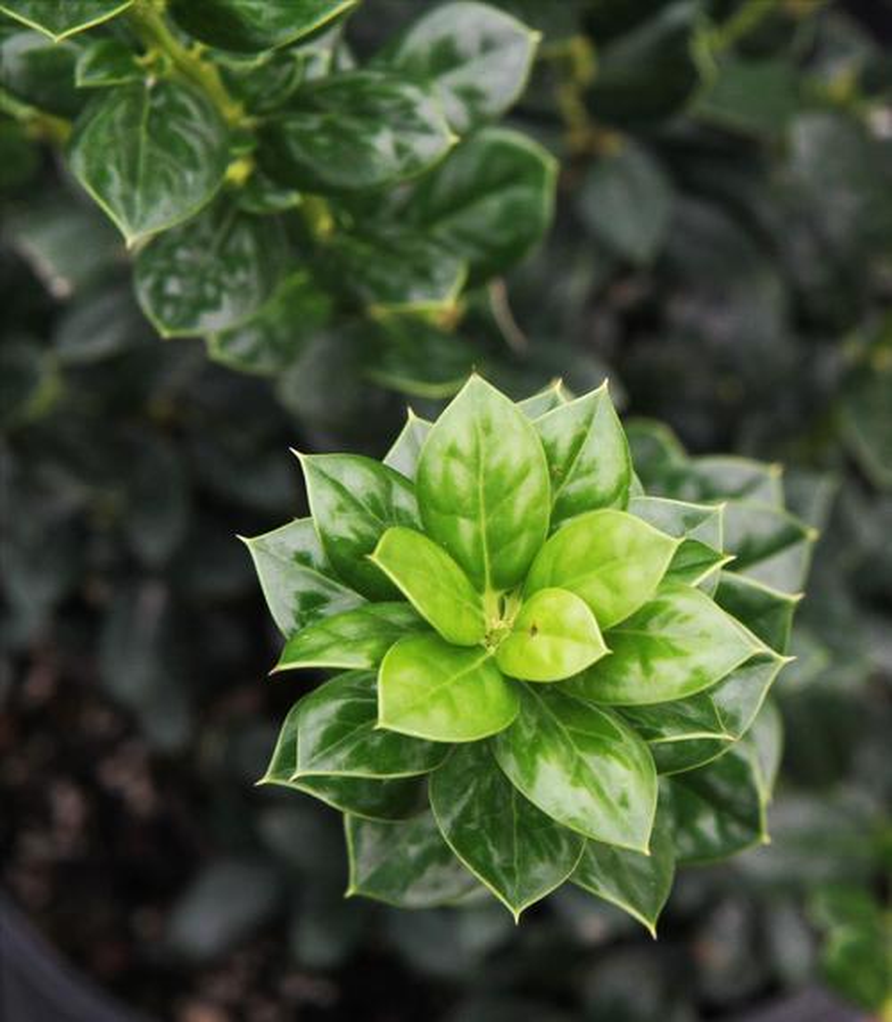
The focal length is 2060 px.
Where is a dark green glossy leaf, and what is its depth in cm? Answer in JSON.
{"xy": [484, 487], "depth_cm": 39.5}
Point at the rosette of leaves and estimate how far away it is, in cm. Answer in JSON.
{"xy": [521, 660], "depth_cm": 38.9}
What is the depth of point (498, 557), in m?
0.40
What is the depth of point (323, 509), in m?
0.40
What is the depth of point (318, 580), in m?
0.41
